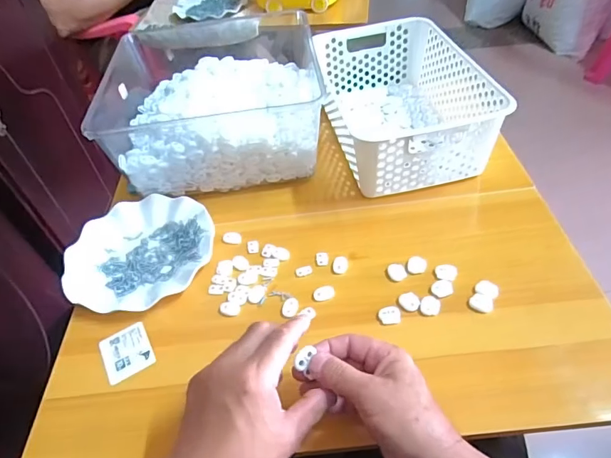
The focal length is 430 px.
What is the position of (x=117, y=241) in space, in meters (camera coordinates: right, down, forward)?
(-0.253, 0.017, 0.580)

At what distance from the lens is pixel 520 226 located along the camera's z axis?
0.529m

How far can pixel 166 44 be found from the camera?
42.73 inches

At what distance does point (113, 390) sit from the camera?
17.49 inches

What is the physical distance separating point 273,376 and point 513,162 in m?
0.475

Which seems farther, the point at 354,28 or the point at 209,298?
the point at 354,28

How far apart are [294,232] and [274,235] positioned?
2.7cm

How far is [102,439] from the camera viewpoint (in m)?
0.411

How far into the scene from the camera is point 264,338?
0.348 m

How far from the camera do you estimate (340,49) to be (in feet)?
2.369

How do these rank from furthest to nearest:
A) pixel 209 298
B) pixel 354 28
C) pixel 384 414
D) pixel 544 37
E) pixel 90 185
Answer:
pixel 544 37 → pixel 90 185 → pixel 354 28 → pixel 209 298 → pixel 384 414

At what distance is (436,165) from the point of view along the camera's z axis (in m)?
0.557

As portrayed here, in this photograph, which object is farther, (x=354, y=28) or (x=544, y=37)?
(x=544, y=37)

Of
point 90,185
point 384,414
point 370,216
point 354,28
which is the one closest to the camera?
point 384,414

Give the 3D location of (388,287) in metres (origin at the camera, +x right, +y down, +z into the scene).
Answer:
(0.095, 0.067, 0.493)

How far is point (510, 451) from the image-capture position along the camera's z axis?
0.452 meters

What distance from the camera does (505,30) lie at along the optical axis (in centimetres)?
195.6

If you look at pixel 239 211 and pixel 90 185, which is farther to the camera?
pixel 90 185

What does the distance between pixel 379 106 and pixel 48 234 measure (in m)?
0.687

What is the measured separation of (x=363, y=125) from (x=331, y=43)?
0.146m

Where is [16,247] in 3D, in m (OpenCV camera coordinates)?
(-0.539, 0.035, 0.806)

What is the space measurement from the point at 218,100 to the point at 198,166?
0.101 metres

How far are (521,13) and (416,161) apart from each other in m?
1.781
